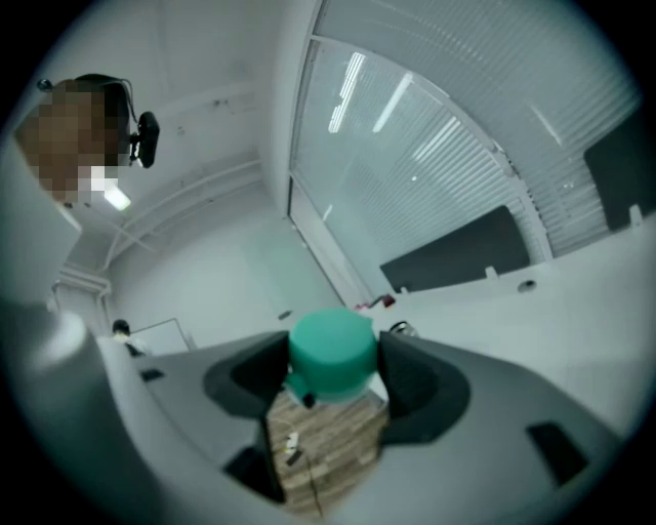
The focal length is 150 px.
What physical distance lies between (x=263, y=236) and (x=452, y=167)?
2358 mm

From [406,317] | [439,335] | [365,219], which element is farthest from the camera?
[365,219]

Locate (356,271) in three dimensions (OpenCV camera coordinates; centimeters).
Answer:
(24.1, 12.1, 144.9)

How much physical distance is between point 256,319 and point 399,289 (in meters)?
2.10

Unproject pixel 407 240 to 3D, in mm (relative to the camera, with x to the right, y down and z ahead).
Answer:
(429, -102, 809)

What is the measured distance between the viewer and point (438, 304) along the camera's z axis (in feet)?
2.01

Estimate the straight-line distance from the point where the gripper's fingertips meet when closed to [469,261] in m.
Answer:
0.73

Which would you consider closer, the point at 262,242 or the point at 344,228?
the point at 344,228

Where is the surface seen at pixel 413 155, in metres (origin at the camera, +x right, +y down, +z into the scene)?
(0.357, -0.447, 0.547)

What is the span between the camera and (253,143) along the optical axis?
2.06m

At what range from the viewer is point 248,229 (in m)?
2.50

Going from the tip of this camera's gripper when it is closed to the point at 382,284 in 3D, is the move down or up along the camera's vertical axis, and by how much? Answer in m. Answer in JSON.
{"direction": "down", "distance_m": 0.156}

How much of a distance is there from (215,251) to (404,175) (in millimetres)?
2801

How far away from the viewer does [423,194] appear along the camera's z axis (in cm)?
60.6

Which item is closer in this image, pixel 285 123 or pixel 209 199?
pixel 285 123

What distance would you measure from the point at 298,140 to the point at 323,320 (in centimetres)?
158.6

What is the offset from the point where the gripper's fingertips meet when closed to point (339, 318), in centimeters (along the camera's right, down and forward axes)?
(1.3, -1.4, -1.1)

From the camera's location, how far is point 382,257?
41.36 inches

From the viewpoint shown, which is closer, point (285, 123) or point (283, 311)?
point (285, 123)

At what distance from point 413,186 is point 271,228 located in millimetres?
2166

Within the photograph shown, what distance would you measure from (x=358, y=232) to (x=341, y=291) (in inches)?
68.01

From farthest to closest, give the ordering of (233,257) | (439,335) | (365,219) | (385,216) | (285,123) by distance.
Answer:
1. (233,257)
2. (285,123)
3. (365,219)
4. (385,216)
5. (439,335)

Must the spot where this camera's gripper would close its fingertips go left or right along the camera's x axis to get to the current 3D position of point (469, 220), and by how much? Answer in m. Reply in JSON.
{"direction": "right", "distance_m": 0.558}

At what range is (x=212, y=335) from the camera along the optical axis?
1.87m

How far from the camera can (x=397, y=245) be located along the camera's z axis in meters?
0.89

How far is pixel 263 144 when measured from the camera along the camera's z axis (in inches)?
71.21

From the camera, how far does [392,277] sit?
100.3cm
